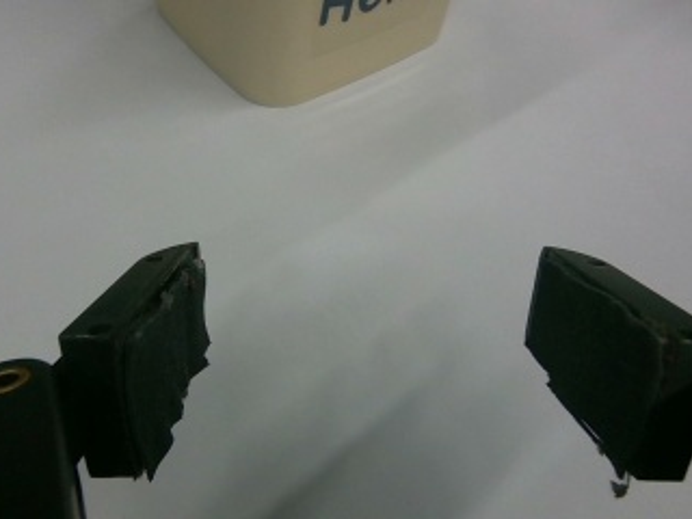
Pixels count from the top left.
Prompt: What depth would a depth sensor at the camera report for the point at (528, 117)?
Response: The point at (528, 117) sits about 25.5 cm away.

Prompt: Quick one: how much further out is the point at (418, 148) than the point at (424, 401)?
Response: Depth difference is 6.8 cm.

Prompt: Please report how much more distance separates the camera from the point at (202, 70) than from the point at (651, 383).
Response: About 18.4 cm.

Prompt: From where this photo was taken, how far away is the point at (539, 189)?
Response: Looks like 22.8 cm.

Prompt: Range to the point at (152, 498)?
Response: It's about 14.4 cm away.

